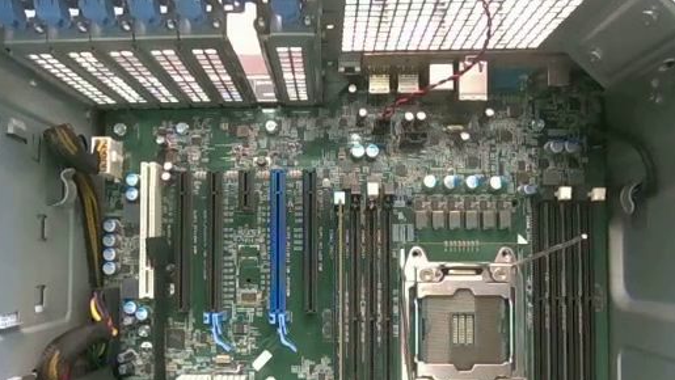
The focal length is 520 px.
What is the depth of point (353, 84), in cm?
32.3
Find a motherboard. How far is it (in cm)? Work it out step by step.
Location: (349, 241)
Edges: (121, 290), (605, 282)
Apparent size = √((605 - 121)² + (290 - 282)²) = 484 px
True size ≈ 30.6 cm
Distance = focal length · true size / apparent size = 520 · 30.6 / 484 = 32.9 cm
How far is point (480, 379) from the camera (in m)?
0.318
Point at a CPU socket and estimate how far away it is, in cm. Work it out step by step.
Location: (462, 346)
Edges: (403, 328), (523, 328)
Apparent size = 523 - 403 = 120 px
True size ≈ 7.5 cm
Distance = focal length · true size / apparent size = 520 · 7.5 / 120 = 32.5 cm
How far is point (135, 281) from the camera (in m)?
0.332
